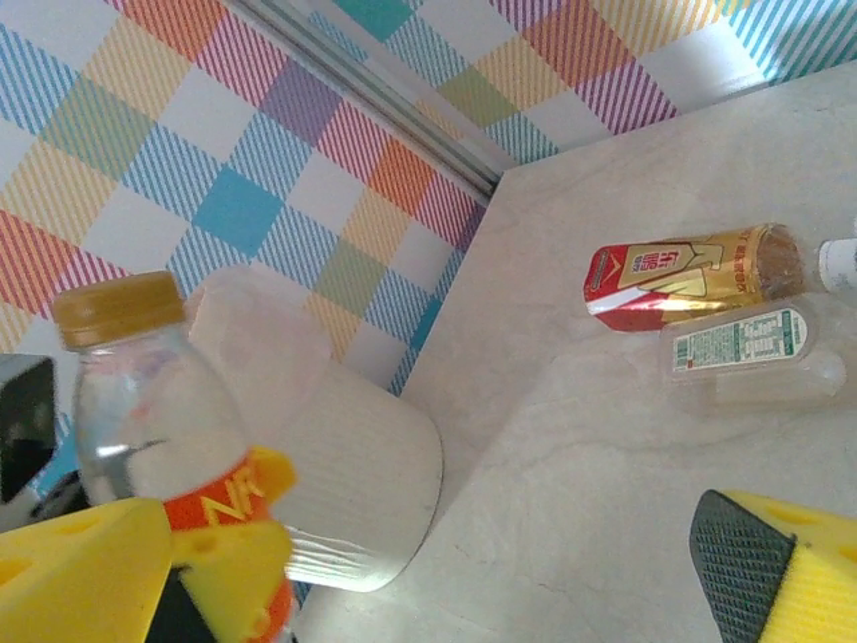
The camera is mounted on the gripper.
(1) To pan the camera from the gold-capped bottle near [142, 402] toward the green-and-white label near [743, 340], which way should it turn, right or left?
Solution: Right.
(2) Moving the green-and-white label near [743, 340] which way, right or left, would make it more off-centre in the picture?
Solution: Right.
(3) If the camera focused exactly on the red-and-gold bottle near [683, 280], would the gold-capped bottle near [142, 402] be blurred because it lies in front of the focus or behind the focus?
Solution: In front of the focus.
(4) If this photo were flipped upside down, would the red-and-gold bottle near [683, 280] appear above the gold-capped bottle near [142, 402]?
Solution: No.
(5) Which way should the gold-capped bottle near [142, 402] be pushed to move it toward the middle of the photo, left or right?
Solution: Right.
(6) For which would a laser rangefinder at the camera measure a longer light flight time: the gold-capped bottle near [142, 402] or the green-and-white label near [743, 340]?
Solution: The green-and-white label.
